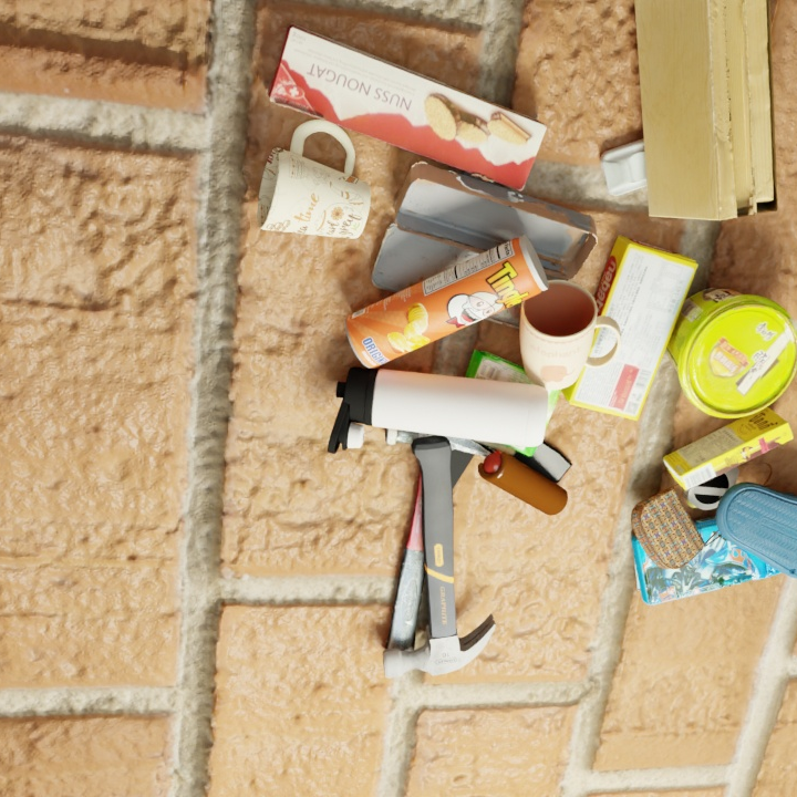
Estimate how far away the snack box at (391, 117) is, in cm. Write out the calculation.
Edges: (278, 63), (536, 156)
Physical size ≈ 27.6 cm
Size in the image = √((536 - 278)² + (156 - 63)²) = 274 px
Focal length ≈ 1020 px
Depth = focal length × physical size / size in the image = 1020 × 27.6 / 274 = 102.7 cm
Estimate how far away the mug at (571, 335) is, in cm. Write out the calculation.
Edges: (522, 365), (597, 307)
Physical size ≈ 10.3 cm
Size in the image = √((597 - 522)² + (365 - 307)²) = 95 px
Depth = focal length × physical size / size in the image = 1020 × 10.3 / 95 = 110.6 cm
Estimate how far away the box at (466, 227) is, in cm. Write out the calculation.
Edges: (381, 240), (596, 240)
Physical size ≈ 23.1 cm
Size in the image = 596 - 381 = 215 px
Depth = focal length × physical size / size in the image = 1020 × 23.1 / 215 = 109.6 cm
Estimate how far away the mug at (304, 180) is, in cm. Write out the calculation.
Edges: (314, 119), (315, 236)
Physical size ≈ 11.7 cm
Size in the image = √((315 - 314)² + (236 - 119)²) = 117 px
Depth = focal length × physical size / size in the image = 1020 × 11.7 / 117 = 102.0 cm
